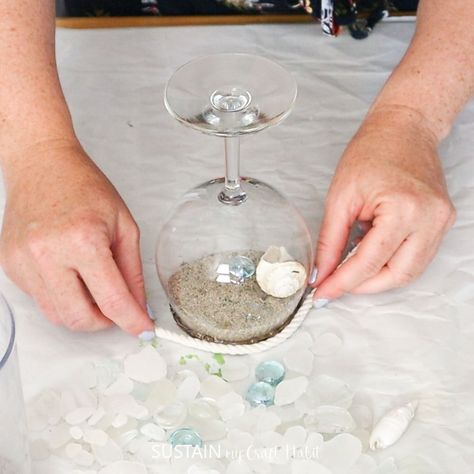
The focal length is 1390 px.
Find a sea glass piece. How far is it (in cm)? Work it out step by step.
Position in the image: (290, 390)
Endpoints: (275, 401), (307, 378)
Size in the image = sqrt((307 - 275)^2 + (401 - 378)^2) = 39 px
Physical size ≈ 2.3 cm
Distance from the camera = focal length * physical size / size in the image = 1390 * 2.3 / 39 = 82.0 cm
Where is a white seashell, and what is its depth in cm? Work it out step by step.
Position in the image: (280, 273)
Endpoints: (264, 253), (295, 292)
Size in the image = sqrt((295 - 264)^2 + (292 - 253)^2) = 50 px
Physical size ≈ 2.9 cm
Distance from the camera = focal length * physical size / size in the image = 1390 * 2.9 / 50 = 80.6 cm
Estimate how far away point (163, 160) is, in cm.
96.5
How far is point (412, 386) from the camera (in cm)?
80.8
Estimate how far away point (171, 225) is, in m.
0.836
